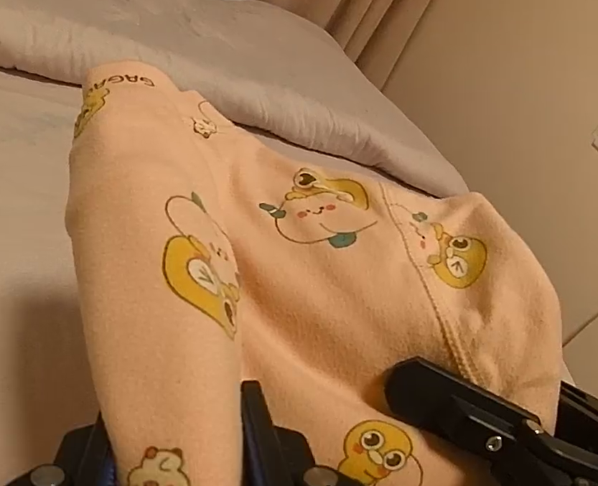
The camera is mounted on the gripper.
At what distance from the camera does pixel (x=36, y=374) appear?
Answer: About 20.0cm
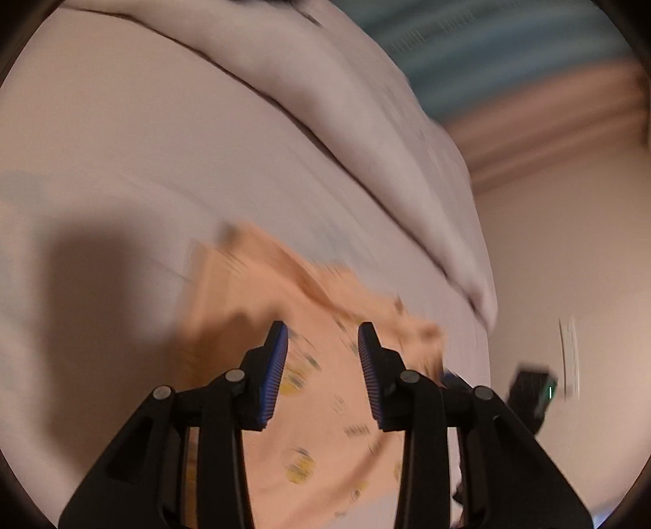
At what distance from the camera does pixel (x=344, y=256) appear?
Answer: About 25.8cm
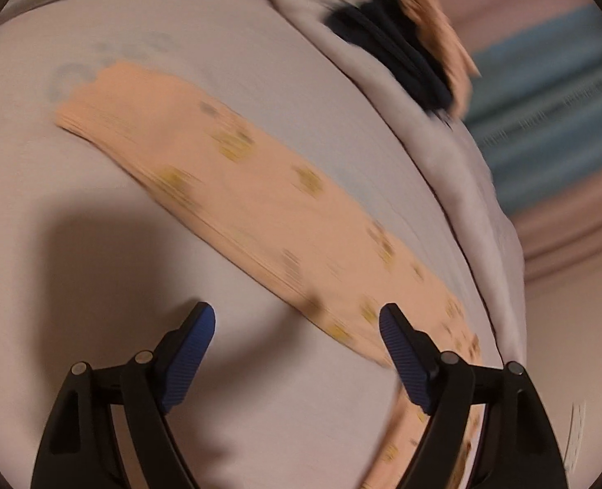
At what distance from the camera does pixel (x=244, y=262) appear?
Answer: About 14.5cm
